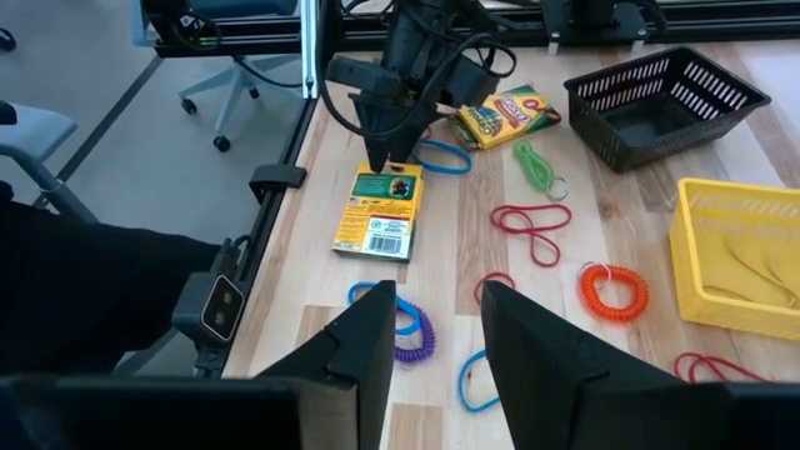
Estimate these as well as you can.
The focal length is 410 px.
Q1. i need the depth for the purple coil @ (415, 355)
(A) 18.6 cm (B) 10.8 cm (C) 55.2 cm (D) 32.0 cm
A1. D

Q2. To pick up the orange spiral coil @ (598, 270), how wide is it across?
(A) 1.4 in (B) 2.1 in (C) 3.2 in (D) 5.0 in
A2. B

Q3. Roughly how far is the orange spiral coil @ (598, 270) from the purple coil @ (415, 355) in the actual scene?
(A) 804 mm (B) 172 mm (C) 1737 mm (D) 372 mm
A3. B

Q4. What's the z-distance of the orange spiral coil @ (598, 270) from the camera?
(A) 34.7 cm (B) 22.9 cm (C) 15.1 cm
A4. A

